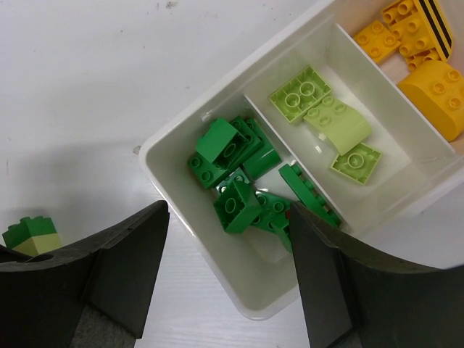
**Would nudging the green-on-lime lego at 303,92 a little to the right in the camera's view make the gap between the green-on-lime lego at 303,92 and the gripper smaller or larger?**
Larger

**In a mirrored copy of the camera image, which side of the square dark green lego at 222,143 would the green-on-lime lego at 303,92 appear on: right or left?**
Left

